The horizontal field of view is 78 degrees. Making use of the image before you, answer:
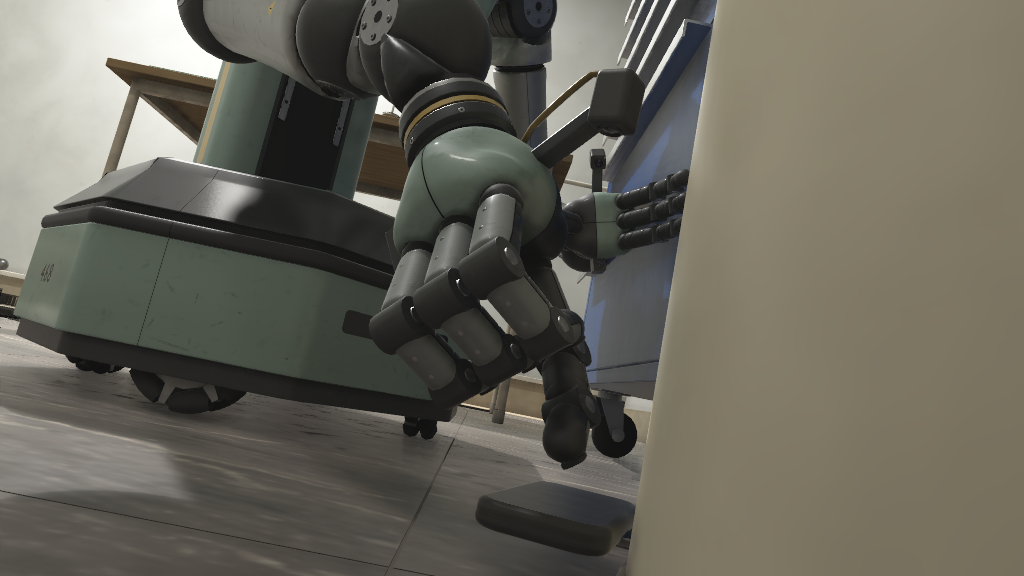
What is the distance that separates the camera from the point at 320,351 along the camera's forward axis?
0.617 m

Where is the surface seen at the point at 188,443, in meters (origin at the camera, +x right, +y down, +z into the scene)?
(-0.237, 0.114, 0.467)

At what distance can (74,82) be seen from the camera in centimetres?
332.3

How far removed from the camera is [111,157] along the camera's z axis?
5.637ft

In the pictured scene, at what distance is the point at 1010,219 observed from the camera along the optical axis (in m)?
0.134

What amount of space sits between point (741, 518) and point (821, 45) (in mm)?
131

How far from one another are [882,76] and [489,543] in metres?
0.289

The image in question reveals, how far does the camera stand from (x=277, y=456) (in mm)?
488

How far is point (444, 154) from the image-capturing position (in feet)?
0.927

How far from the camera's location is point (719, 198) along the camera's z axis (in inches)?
8.15

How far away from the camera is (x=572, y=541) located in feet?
0.690

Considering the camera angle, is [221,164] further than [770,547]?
Yes

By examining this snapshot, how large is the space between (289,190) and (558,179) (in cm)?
129.9

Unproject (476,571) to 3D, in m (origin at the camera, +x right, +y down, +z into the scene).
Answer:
(-0.016, 0.129, 0.290)

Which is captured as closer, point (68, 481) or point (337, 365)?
point (68, 481)

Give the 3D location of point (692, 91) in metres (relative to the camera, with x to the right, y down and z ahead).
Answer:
(0.223, -0.243, 0.788)

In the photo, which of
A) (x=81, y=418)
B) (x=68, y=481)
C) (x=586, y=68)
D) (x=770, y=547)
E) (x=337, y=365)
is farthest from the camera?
(x=586, y=68)

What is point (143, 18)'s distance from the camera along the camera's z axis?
11.144 ft

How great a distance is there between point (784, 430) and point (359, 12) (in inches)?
13.68

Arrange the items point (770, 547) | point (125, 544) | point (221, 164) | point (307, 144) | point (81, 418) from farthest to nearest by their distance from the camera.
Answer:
1. point (307, 144)
2. point (221, 164)
3. point (81, 418)
4. point (125, 544)
5. point (770, 547)

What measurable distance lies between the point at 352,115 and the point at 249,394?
0.469 metres

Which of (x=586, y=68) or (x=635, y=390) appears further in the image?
(x=586, y=68)

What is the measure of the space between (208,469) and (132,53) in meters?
3.736
